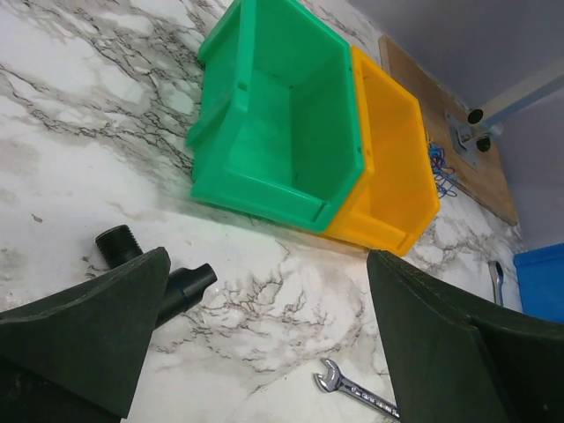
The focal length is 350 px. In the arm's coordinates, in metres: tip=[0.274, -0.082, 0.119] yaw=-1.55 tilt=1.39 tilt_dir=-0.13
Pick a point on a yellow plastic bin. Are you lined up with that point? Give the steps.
Yellow plastic bin: pixel (392, 203)
Going straight down, the gripper lands at: (187, 294)
Offset right in the image ≈ 0.220 m
Offset up in the image ≈ 0.131 m
Image right, in the arm's axes = (cos(yaw), sin(yaw)) = (cos(-1.55), sin(-1.55)) = (0.021, -1.000)
Image up, in the arm's axes = (-sin(yaw), cos(yaw)) = (1.000, 0.021)
Move = offset right × image right + offset up × image up = 0.220 × (0.021, -1.000) + 0.131 × (1.000, 0.021) = (0.136, -0.217) m
New position = tip + move = (0.274, -0.082) + (0.136, -0.217) = (0.410, -0.299) m
Length of the move = √(0.136² + (-0.217)²) = 0.256 m
Lined up (within 0.02 m)? 0.256 ≥ 0.02, so no
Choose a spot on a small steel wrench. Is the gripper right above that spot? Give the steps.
Small steel wrench: pixel (333, 382)
Going straight down, the gripper lands at: (187, 294)
Offset right in the image ≈ 0.145 m
Offset up in the image ≈ -0.047 m
Image right, in the arm's axes = (cos(yaw), sin(yaw)) = (cos(-1.55), sin(-1.55)) = (0.021, -1.000)
Image up, in the arm's axes = (-sin(yaw), cos(yaw)) = (1.000, 0.021)
Move = offset right × image right + offset up × image up = 0.145 × (0.021, -1.000) + (-0.047) × (1.000, 0.021) = (-0.044, -0.146) m
New position = tip + move = (0.274, -0.082) + (-0.044, -0.146) = (0.230, -0.228) m
Length of the move = √((-0.044)² + (-0.146)²) = 0.152 m
Lined up (within 0.02 m)? 0.152 ≥ 0.02, so no
